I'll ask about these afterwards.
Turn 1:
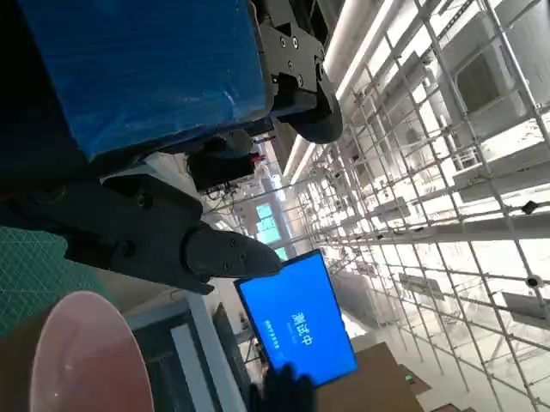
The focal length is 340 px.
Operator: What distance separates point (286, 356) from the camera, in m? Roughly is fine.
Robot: ~1.2 m
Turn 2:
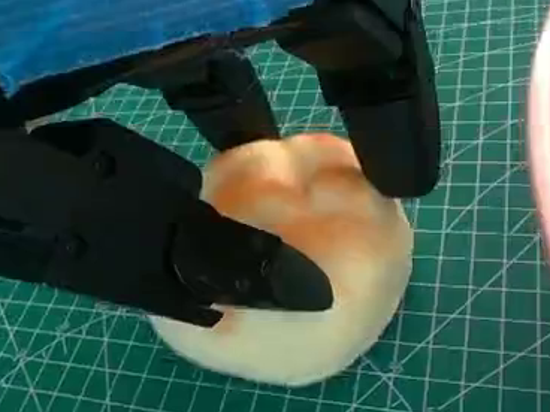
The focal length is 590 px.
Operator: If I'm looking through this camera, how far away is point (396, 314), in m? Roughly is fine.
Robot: ~0.2 m
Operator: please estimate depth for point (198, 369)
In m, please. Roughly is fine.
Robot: ~0.2 m
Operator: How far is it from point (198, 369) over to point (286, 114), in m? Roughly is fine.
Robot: ~0.1 m
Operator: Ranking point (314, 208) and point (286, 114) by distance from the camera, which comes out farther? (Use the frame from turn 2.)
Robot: point (286, 114)
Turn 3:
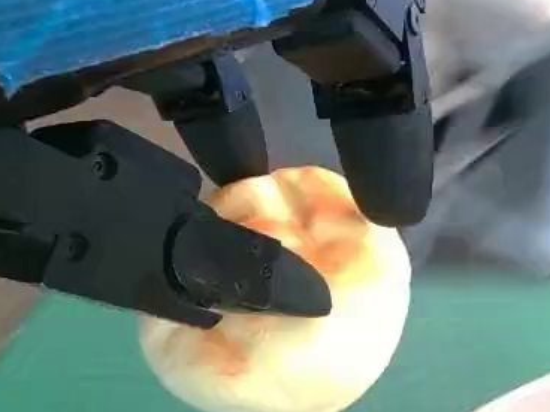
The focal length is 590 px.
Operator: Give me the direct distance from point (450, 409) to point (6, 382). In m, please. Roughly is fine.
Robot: ~0.3 m
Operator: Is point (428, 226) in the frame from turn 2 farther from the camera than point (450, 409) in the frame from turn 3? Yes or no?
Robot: no
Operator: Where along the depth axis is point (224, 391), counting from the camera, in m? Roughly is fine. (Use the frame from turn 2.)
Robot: ~0.2 m
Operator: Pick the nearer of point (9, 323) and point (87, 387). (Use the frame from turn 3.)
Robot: point (87, 387)
